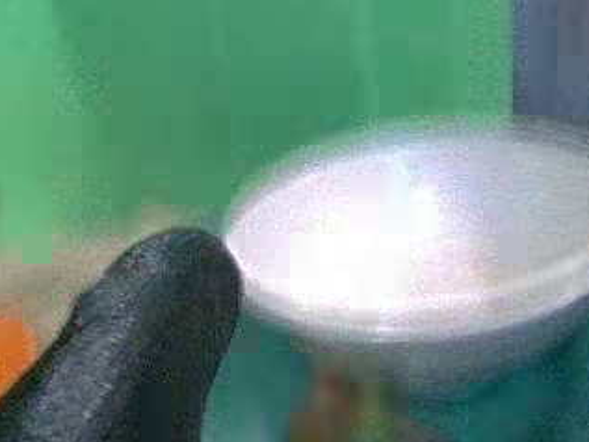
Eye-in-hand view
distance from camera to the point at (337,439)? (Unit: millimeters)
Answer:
251
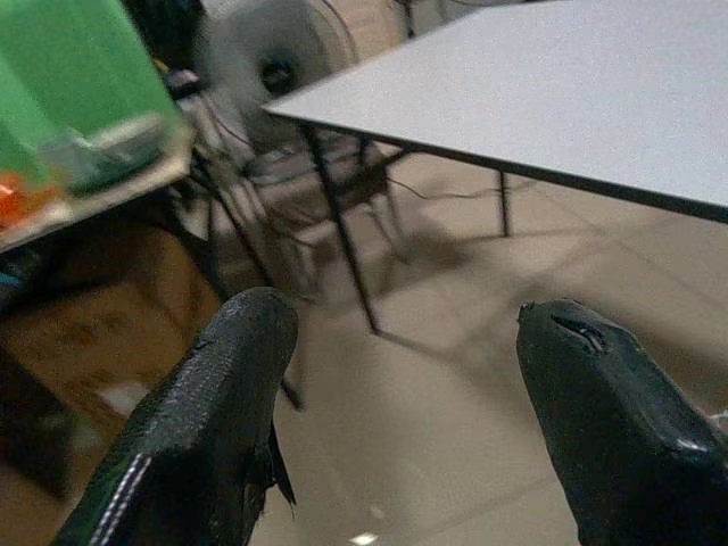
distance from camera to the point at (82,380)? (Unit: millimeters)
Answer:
1016
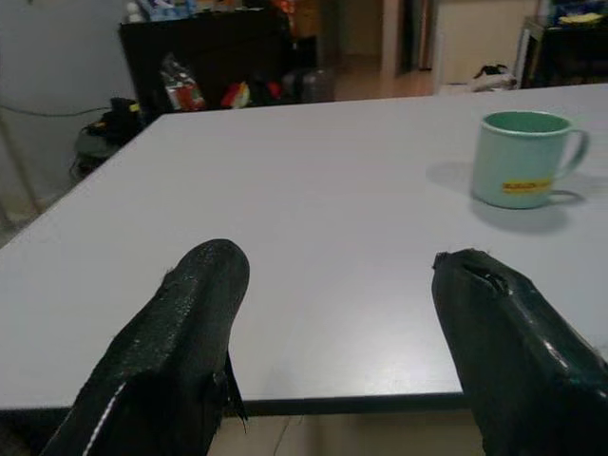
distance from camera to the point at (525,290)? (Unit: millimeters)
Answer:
72
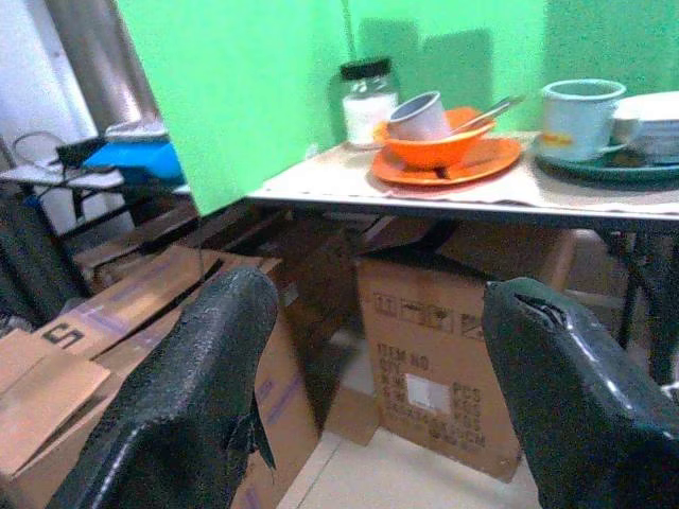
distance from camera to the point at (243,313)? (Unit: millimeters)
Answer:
82
